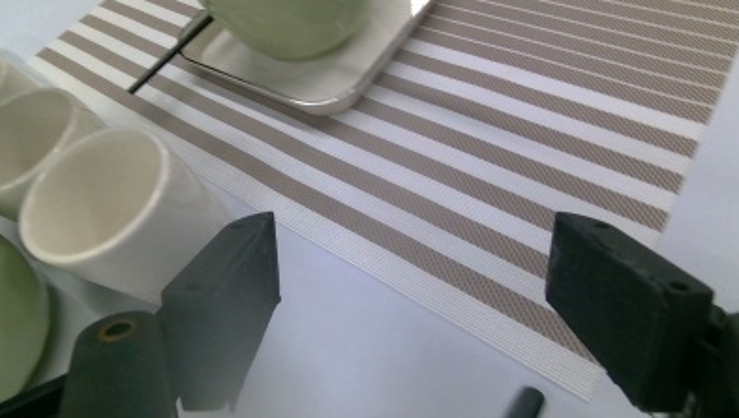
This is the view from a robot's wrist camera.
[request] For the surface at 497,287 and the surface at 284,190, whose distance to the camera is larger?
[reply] The surface at 284,190 is farther.
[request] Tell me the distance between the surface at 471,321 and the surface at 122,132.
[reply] I'd say 6.7in.
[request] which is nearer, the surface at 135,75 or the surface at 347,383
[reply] The surface at 347,383, it seems.
